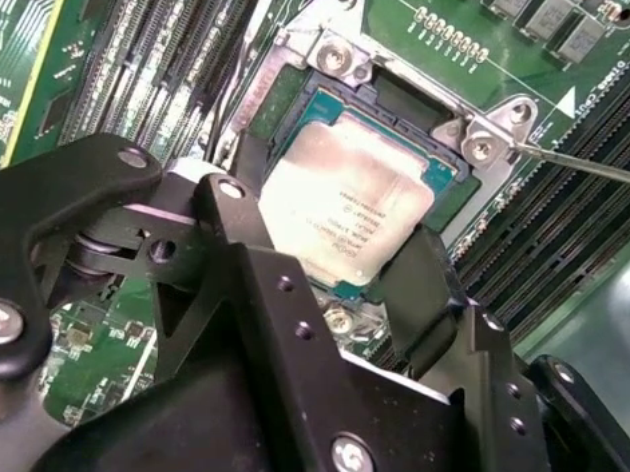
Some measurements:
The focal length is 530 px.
The spot at (x=456, y=143) and the spot at (x=242, y=250): which one is nearer to the camera? Format: JSON
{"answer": "spot at (x=242, y=250)"}
The spot at (x=149, y=240) and the spot at (x=270, y=98): which one is nearer to the camera? Format: JSON
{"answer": "spot at (x=149, y=240)"}
The spot at (x=76, y=60) and the spot at (x=487, y=257): which one is nearer to the camera? Format: JSON
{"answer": "spot at (x=76, y=60)"}
What depth does the camera see the spot at (x=242, y=116) at? [cm] Format: JSON
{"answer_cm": 14.4}
Not the pixel distance, the real one: how far is the spot at (x=76, y=60) from the spot at (x=456, y=143)? [cm] Format: JSON
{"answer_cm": 10.0}
Kindly provide the distance between the spot at (x=270, y=98) and the spot at (x=487, y=257). [cm] Format: JSON
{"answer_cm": 8.3}
